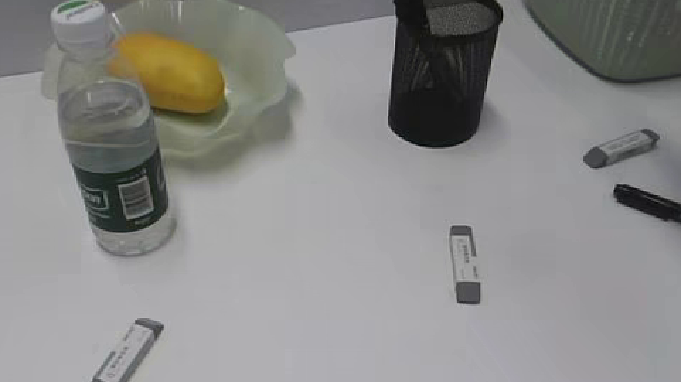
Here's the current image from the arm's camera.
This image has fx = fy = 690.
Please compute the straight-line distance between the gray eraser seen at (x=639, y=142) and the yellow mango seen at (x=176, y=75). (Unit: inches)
15.1 in
